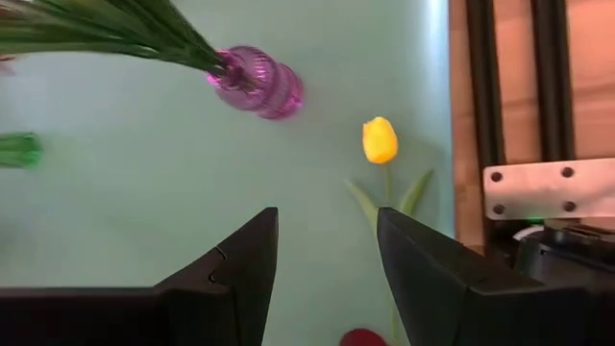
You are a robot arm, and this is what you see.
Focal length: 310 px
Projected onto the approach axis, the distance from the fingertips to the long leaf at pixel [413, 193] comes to 19.7 centimeters.
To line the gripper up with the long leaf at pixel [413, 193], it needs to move 10.0 centimeters right.
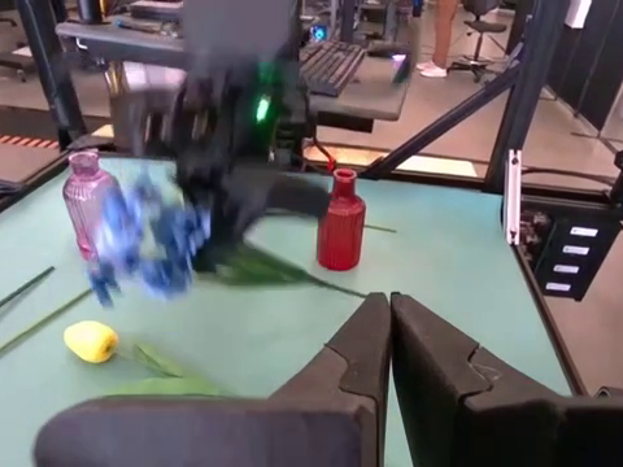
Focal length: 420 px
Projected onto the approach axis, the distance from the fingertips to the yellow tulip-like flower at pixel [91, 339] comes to 23.5 centimeters.
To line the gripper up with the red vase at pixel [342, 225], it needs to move 2.5 centimeters left.
